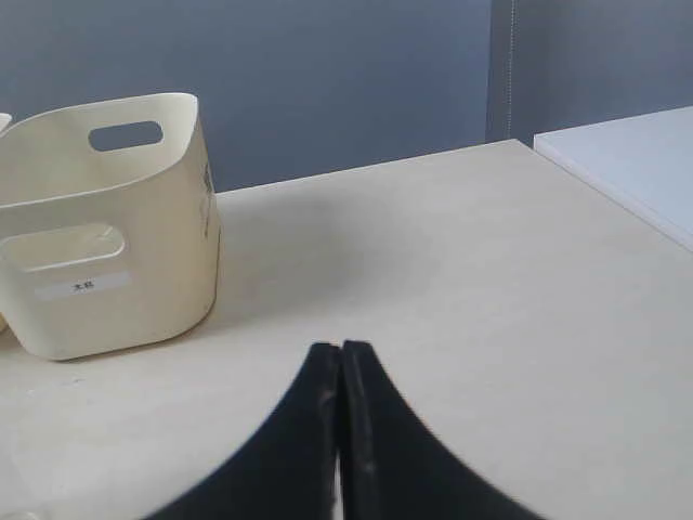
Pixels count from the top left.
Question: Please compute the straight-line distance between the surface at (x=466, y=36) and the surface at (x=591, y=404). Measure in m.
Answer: 0.825 meters

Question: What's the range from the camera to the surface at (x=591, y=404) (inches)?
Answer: 13.3 inches

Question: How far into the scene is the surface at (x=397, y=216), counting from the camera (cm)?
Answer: 57.9 centimeters

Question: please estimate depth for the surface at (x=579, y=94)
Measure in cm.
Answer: 90.0 centimeters

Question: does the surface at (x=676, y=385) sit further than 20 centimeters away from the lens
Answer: yes

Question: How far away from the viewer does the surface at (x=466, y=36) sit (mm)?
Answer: 1004 millimeters

